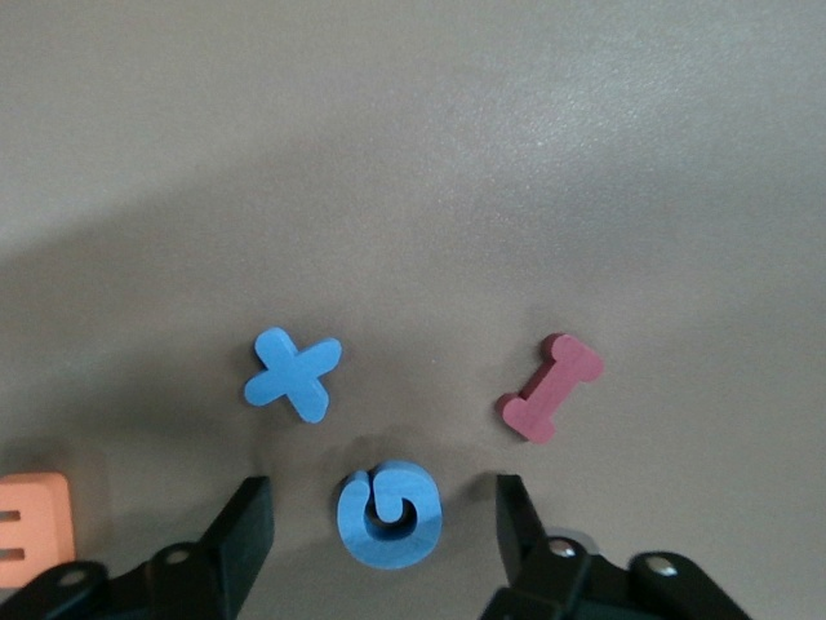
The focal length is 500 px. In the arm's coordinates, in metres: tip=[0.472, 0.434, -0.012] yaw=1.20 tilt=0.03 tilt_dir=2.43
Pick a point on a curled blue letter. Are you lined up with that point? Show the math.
Curled blue letter: pixel (390, 513)
Spot straight below the gripper: (382, 493)
Error right in the picture: about 0.003 m
Error up in the picture: about 0.000 m
Picture right, in the arm's axes = (cos(yaw), sin(yaw)) = (cos(1.20), sin(1.20)) = (0.362, 0.932)
Picture up, in the arm's axes = (-sin(yaw), cos(yaw)) = (-0.932, 0.362)
Move = error right * picture right + error up * picture up = 0.003 * (0.362, 0.932) + 0.000 * (-0.932, 0.362) = (0.001, 0.003) m
Target = tip + move = (0.472, 0.434) + (0.001, 0.003) = (0.473, 0.437) m
Distance to move = sqrt(0.001^2 + 0.003^2) = 0.003 m
Lined up (within 0.02 m)? 0.003 < 0.02, so yes
